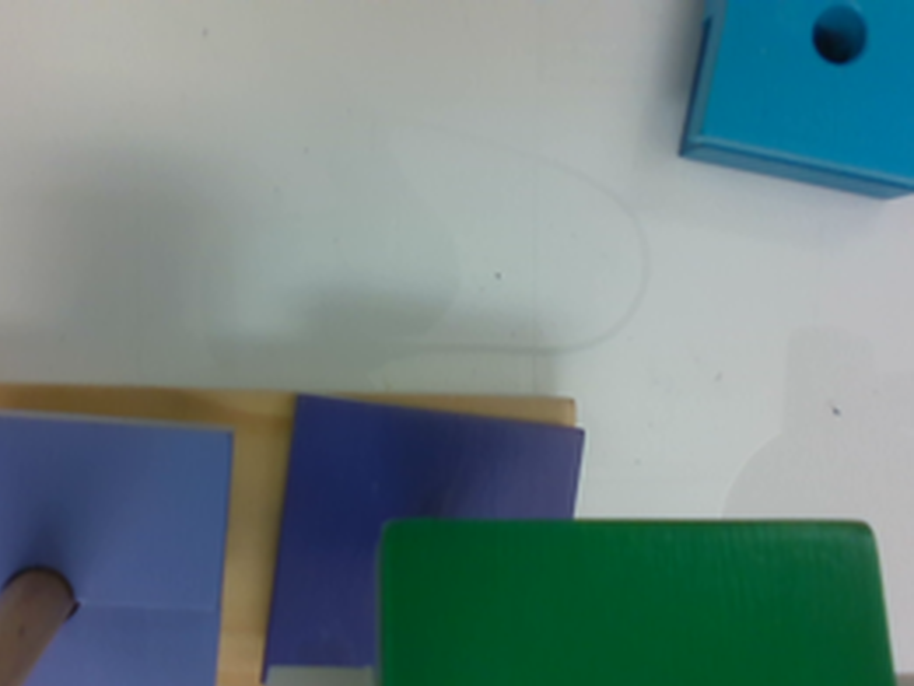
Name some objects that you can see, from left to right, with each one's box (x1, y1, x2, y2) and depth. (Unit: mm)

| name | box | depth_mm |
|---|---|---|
| blue rectangular block | [266, 396, 585, 668] | 290 |
| blue rectangular block | [683, 0, 914, 196] | 305 |

